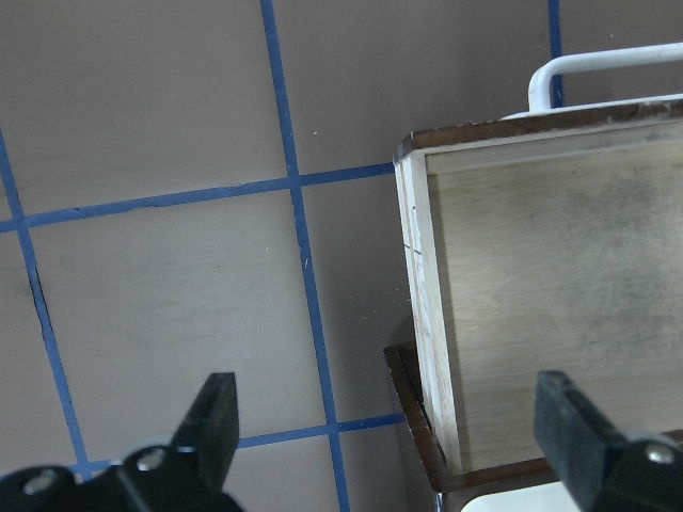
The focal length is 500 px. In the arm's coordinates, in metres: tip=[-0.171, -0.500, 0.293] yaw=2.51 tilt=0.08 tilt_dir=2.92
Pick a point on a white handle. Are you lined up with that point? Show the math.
White handle: at (657, 53)
Spot straight below the gripper: (345, 241)
Offset right in the picture ≈ 0.179 m
Offset up in the picture ≈ 0.130 m
Picture right, in the arm's axes = (cos(yaw), sin(yaw)) = (cos(2.51), sin(2.51)) = (-0.807, 0.590)
Picture up, in the arm's axes = (-sin(yaw), cos(yaw)) = (-0.590, -0.807)
Move = offset right * picture right + offset up * picture up = 0.179 * (-0.807, 0.590) + 0.130 * (-0.590, -0.807) = (-0.221, 0.001) m
Goal = tip + move = (-0.171, -0.500) + (-0.221, 0.001) = (-0.392, -0.499) m
Length of the move = sqrt((-0.221)^2 + 0.001^2) = 0.221 m
Lined up (within 0.02 m)? 0.221 >= 0.02, so no
